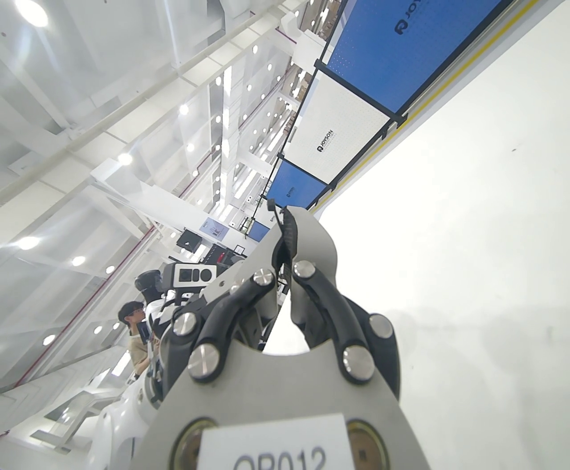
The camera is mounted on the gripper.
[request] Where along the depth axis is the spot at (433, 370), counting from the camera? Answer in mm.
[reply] 171 millimetres.
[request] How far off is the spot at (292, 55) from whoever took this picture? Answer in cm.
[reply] 839.7 centimetres.
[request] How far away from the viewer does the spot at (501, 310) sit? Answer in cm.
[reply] 15.2 centimetres.
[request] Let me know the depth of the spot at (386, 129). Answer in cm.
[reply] 234.7 centimetres.
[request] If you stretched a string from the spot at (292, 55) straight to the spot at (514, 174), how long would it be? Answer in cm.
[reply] 1082.9 centimetres.
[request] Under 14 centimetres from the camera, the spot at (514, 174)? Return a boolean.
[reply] False
